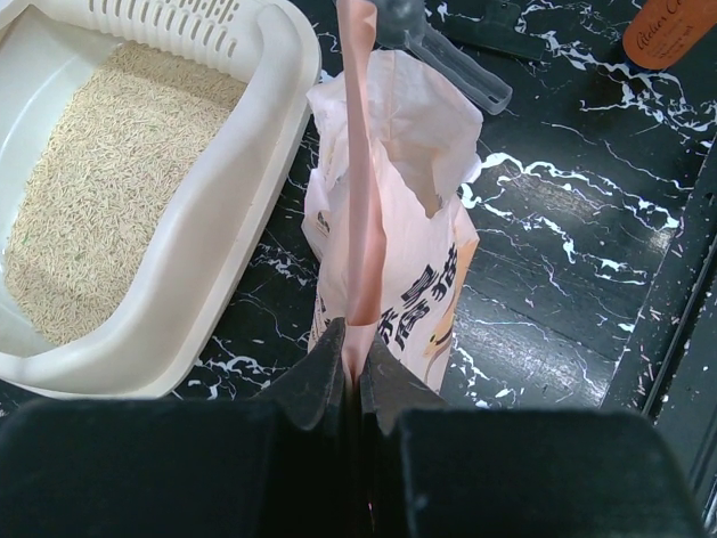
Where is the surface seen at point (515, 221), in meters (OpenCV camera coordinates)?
(0.145, -0.044, 0.409)

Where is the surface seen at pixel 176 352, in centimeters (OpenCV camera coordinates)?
(-13.3, 6.1, 32.1)

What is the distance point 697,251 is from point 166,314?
17.72 inches

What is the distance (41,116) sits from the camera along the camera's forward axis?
0.43 m

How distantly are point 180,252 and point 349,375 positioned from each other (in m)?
0.22

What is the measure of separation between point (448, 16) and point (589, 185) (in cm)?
22.0

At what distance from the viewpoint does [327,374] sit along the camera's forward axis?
0.09 metres

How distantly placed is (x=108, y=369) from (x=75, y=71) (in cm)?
33.5

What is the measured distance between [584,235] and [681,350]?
0.419 feet

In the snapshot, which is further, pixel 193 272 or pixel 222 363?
pixel 222 363

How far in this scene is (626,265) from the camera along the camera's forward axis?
396 mm

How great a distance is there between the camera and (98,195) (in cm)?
40.5

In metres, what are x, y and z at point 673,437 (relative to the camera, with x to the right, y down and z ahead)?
(0.263, 0.141, 0.367)

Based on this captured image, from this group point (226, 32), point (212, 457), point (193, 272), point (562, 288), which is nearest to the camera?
point (212, 457)

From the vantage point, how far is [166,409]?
3.4 centimetres

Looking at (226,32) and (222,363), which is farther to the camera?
(222,363)

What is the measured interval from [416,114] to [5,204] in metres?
0.43

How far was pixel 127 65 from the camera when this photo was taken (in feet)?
1.48

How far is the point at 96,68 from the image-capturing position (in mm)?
450

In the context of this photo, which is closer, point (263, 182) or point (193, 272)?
point (193, 272)

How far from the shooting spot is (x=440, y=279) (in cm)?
19.2

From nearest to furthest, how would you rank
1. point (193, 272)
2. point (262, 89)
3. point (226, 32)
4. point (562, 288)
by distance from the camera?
point (193, 272) < point (262, 89) < point (226, 32) < point (562, 288)

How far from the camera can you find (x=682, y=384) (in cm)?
37.3
